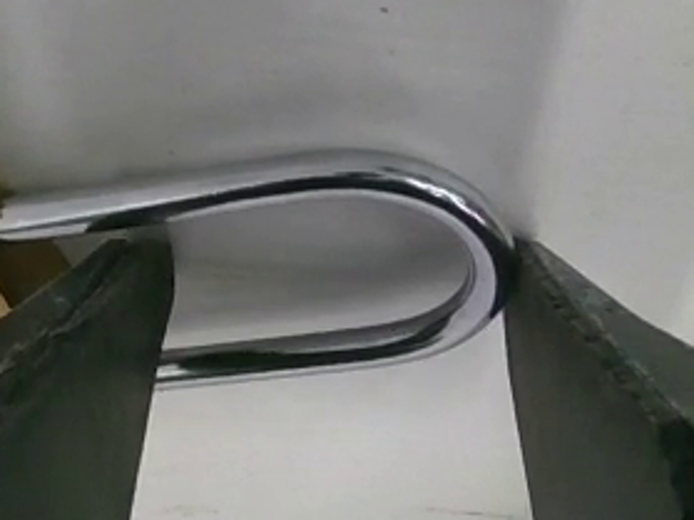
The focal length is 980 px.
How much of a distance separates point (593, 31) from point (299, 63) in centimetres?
3.5

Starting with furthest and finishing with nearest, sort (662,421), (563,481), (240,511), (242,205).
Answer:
1. (240,511)
2. (242,205)
3. (563,481)
4. (662,421)

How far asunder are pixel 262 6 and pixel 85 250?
0.183ft

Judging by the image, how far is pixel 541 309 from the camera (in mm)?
121

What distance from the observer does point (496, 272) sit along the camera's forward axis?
0.481 ft

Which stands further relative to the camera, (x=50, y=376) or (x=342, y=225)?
(x=342, y=225)

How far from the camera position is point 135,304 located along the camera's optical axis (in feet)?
0.432

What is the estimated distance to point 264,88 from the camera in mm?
123

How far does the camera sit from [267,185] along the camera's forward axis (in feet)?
0.440

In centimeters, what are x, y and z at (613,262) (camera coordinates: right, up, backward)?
(4.0, 0.0, -15.0)

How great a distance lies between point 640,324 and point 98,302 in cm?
6.1

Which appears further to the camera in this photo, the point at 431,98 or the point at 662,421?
the point at 431,98

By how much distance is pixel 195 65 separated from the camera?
0.120m

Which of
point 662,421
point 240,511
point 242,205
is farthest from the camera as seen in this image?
point 240,511

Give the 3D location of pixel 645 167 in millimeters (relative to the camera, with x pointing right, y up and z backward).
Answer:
(40, 13, -132)

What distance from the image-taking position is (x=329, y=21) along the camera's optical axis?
11.4 centimetres

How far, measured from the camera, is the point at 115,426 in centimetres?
12.3

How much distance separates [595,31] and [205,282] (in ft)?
0.245

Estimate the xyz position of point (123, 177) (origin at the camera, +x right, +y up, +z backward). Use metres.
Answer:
(-0.032, 0.012, -0.138)

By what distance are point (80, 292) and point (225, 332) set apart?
2.13 inches

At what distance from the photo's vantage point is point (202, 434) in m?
0.200

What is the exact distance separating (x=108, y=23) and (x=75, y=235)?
0.039 meters

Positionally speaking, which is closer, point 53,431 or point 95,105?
point 53,431
